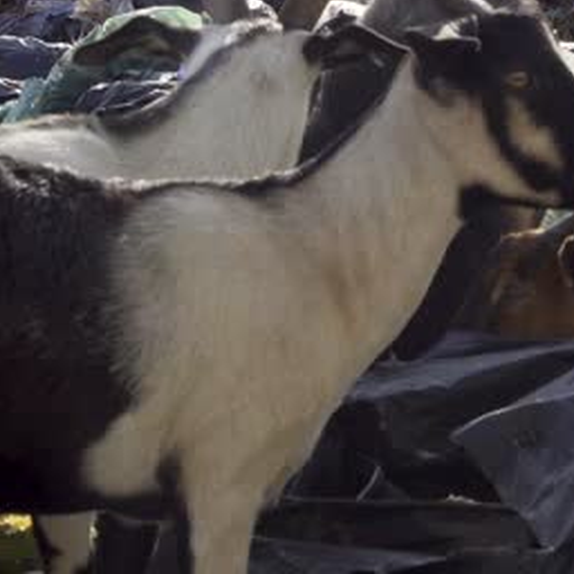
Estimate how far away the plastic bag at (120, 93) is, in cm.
646.1
